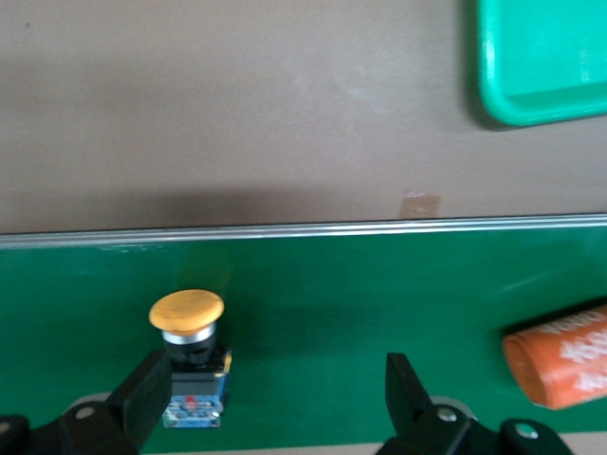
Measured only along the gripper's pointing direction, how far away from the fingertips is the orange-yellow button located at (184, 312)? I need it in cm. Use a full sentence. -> The along-axis distance from the fingertips to the orange-yellow button located at (184, 312) works out to 4 centimetres.
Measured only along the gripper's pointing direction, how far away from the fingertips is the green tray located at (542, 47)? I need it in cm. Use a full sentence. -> The along-axis distance from the fingertips to the green tray located at (542, 47) works out to 12 centimetres.
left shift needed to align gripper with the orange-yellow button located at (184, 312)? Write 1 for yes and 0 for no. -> 1
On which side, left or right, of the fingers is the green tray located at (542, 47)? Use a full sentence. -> The lateral correction needed for the green tray located at (542, 47) is to the right.
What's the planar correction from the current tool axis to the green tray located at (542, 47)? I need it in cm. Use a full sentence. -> Aligning the claw with the green tray located at (542, 47) in gripper coordinates takes 18 centimetres to the right and 18 centimetres up.
